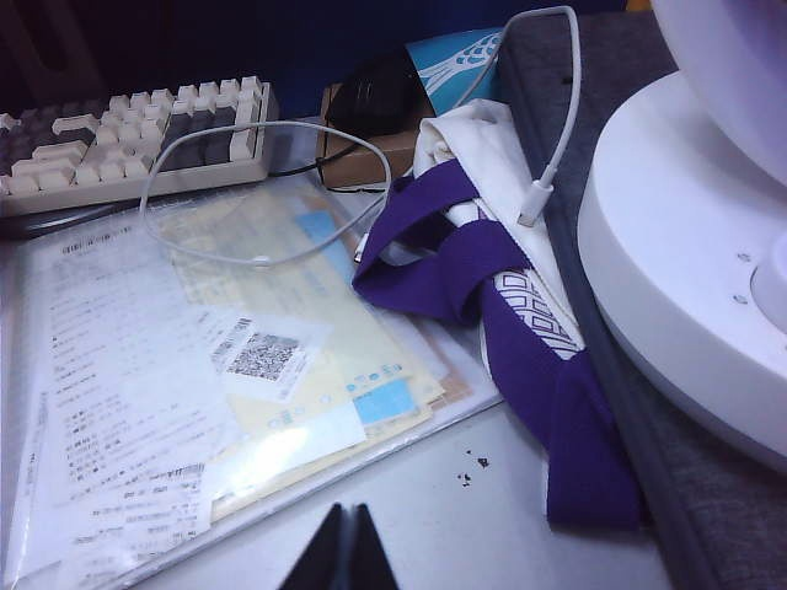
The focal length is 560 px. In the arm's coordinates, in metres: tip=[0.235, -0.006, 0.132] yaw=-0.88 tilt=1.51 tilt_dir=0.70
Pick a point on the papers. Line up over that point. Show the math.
Papers: at (112, 407)
Where the gripper would land: below the image
Offset right in the image ≈ -0.148 m
Offset up in the image ≈ 0.133 m
Image right, in the arm's axes = (cos(yaw), sin(yaw)) = (cos(-0.88), sin(-0.88)) = (0.637, -0.771)
Image up, in the arm's axes = (-sin(yaw), cos(yaw)) = (0.771, 0.637)
Move = offset right × image right + offset up × image up = -0.148 × (0.637, -0.771) + 0.133 × (0.771, 0.637) = (0.008, 0.199) m
New position = tip + move = (0.235, -0.006) + (0.008, 0.199) = (0.243, 0.193) m
Distance to move = √(0.008² + 0.199²) = 0.199 m
Lined up to begin with (within 0.02 m)? 0.199 ≥ 0.02, so no
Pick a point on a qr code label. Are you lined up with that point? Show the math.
Qr code label: at (261, 357)
Where the gripper would land: below the image
Offset right in the image ≈ -0.080 m
Offset up in the image ≈ 0.161 m
Image right, in the arm's axes = (cos(yaw), sin(yaw)) = (cos(-0.88), sin(-0.88)) = (0.637, -0.771)
Image up, in the arm's axes = (-sin(yaw), cos(yaw)) = (0.771, 0.637)
Move = offset right × image right + offset up × image up = -0.080 × (0.637, -0.771) + 0.161 × (0.771, 0.637) = (0.073, 0.164) m
New position = tip + move = (0.235, -0.006) + (0.073, 0.164) = (0.308, 0.158) m
Distance to move = √(0.073² + 0.164²) = 0.180 m
Lined up (within 0.02 m)? 0.180 ≥ 0.02, so no
